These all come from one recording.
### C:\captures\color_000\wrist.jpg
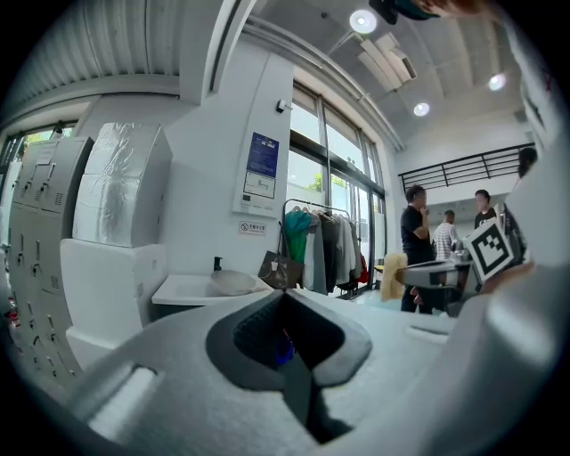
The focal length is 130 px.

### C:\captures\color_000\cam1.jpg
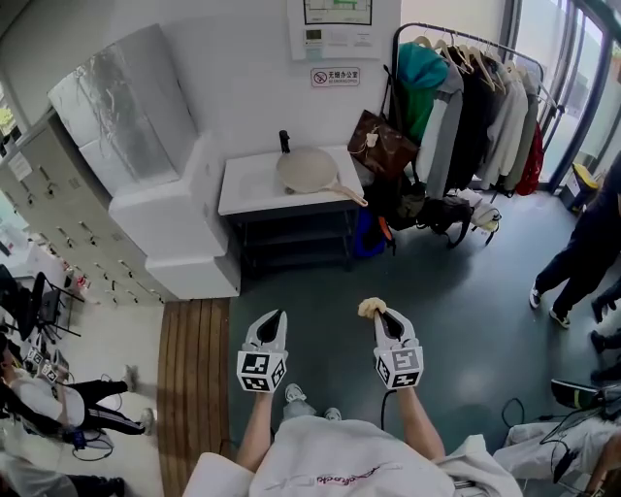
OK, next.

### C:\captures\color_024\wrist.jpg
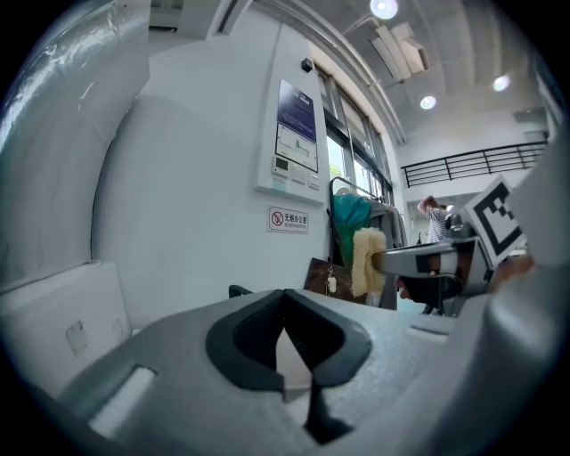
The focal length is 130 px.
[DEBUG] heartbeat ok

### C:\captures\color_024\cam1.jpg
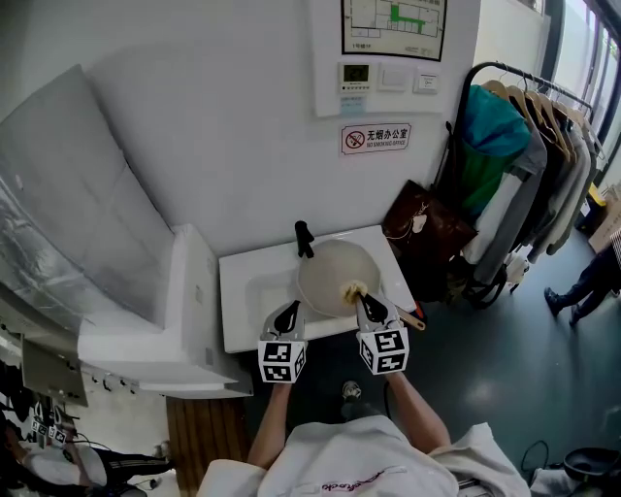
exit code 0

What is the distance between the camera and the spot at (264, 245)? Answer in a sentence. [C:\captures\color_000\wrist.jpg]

I'd say 1.23 metres.

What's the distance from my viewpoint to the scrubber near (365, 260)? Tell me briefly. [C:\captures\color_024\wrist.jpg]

0.16 metres from the camera.

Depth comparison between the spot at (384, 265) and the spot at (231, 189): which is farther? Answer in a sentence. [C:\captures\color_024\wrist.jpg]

The spot at (231, 189) is the farther one.

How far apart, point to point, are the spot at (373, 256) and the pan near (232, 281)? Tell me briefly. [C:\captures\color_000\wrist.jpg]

Looks like 3.17 metres.

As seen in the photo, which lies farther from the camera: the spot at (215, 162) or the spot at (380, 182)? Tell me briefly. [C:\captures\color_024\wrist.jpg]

Farther: the spot at (380, 182)

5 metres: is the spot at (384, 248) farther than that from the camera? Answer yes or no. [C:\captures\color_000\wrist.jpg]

no

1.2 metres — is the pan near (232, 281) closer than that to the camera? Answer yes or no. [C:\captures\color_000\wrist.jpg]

yes

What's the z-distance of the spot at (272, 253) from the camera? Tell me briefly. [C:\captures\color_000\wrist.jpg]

Close to 1.21 metres.

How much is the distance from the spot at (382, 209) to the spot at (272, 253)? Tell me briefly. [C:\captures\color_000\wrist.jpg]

Looks like 3.93 metres.

